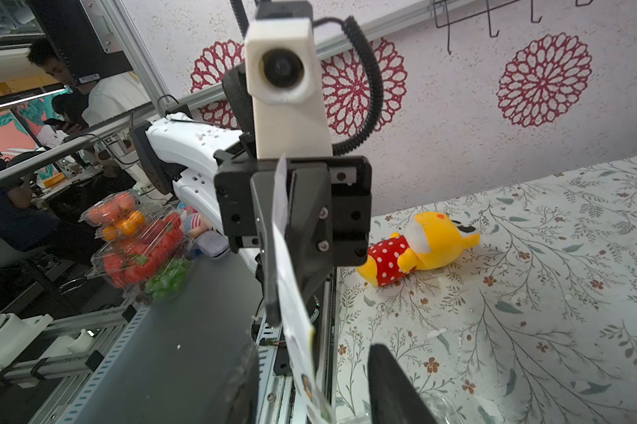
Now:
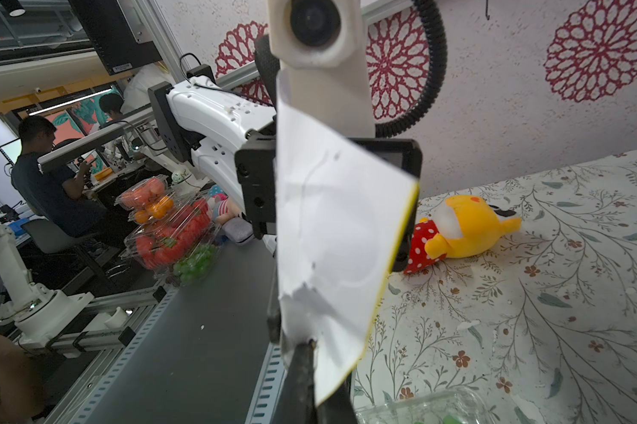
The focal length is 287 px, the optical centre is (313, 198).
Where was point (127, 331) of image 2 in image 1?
[95, 355]
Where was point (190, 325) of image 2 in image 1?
[165, 345]
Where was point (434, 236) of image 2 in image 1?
[405, 250]
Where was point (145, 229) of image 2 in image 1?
[114, 247]
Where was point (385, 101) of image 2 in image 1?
[356, 121]
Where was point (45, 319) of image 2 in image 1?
out of view
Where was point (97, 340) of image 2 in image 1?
[60, 367]
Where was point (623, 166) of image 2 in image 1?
[561, 184]
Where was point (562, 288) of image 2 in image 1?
[515, 296]
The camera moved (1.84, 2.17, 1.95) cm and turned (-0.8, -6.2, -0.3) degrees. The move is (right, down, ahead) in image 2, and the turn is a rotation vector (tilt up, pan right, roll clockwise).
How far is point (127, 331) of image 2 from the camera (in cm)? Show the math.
Match in image 1: (95, 355)
Lens distortion: small, but non-square pixels can throw off triangulation
Estimated depth ≈ 63.9 cm
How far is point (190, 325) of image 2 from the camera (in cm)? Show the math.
Match in image 1: (165, 345)
Lens distortion: small, but non-square pixels can throw off triangulation
Estimated depth ≈ 59.7 cm
